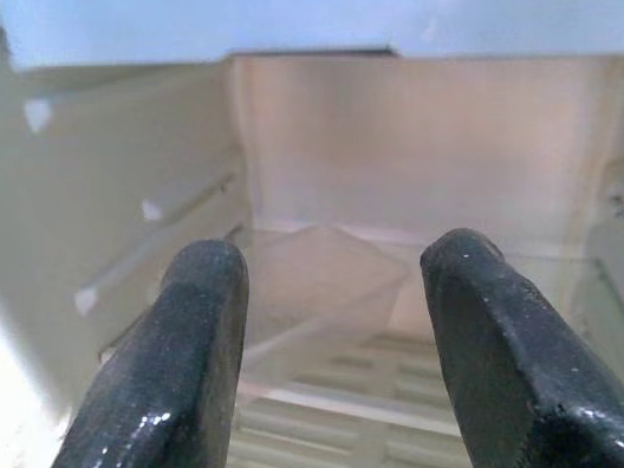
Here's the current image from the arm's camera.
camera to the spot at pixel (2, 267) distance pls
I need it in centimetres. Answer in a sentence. In camera coordinates, the spot at pixel (2, 267) has a depth of 26.0 centimetres.
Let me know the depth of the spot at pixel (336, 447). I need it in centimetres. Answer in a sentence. From the lens, the spot at pixel (336, 447) is about 45.0 centimetres away.
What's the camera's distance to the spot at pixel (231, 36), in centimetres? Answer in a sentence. The spot at pixel (231, 36) appears at a camera distance of 16.3 centimetres.
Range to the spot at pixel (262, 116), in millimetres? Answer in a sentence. Measured from the camera, the spot at pixel (262, 116) is 468 millimetres away.
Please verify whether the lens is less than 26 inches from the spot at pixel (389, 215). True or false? True
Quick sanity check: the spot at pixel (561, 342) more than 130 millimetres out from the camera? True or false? False
